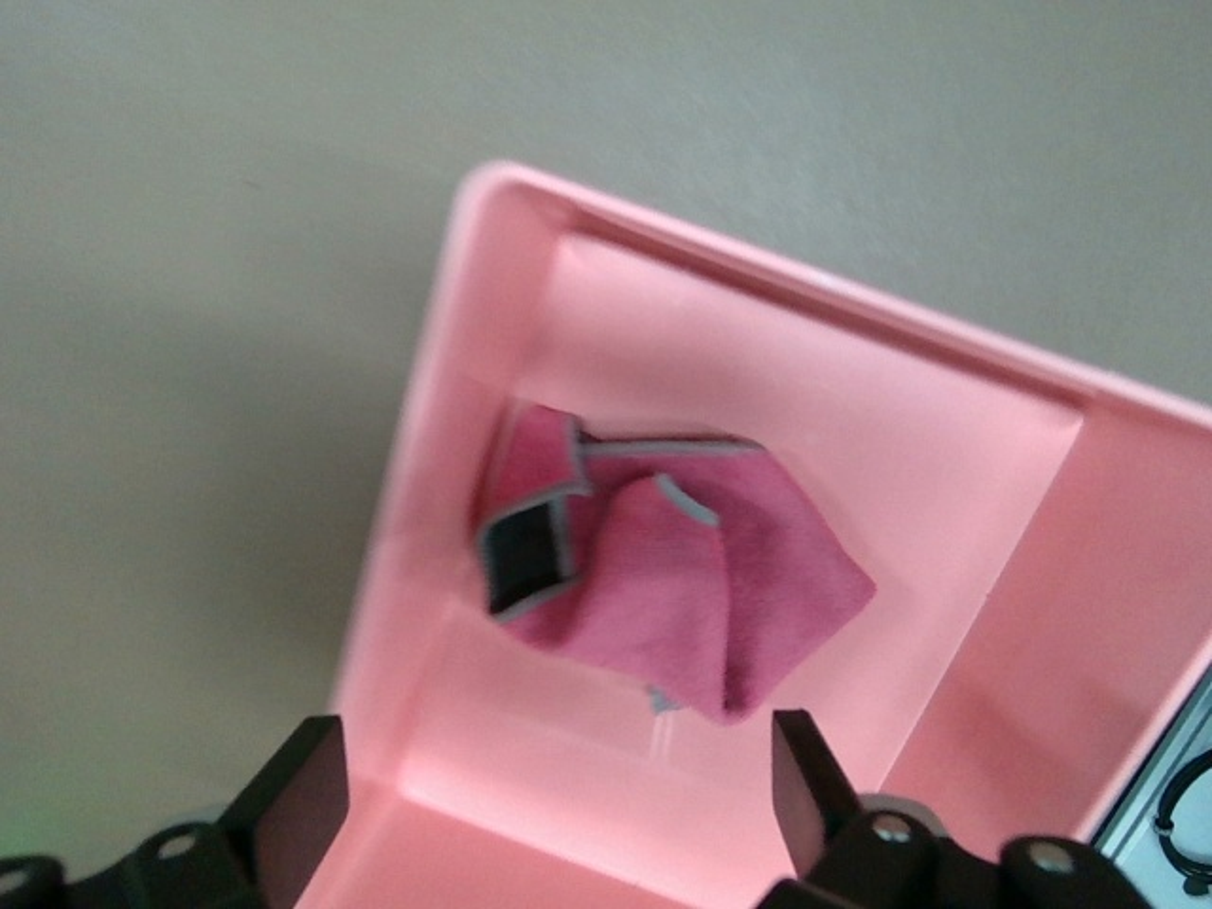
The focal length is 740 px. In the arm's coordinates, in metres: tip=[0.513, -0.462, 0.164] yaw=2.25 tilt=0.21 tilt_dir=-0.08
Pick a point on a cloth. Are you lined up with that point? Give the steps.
Cloth: pixel (678, 567)
Where the gripper would land: (624, 530)
Gap right in the image ~ 0.022 m
Gap up in the image ~ -0.013 m
Image right, in the arm's axes = (cos(yaw), sin(yaw)) = (cos(2.25), sin(2.25)) = (-0.628, 0.778)
Image up, in the arm's axes = (-sin(yaw), cos(yaw)) = (-0.778, -0.628)
Move = gap right * image right + gap up * image up = 0.022 * (-0.628, 0.778) + (-0.013) * (-0.778, -0.628) = (-0.004, 0.025) m
New position = tip + move = (0.513, -0.462) + (-0.004, 0.025) = (0.509, -0.437) m
Distance to move = sqrt((-0.004)**2 + 0.025**2) = 0.025 m
Lined up (within 0.02 m)? 0.025 >= 0.02, so no
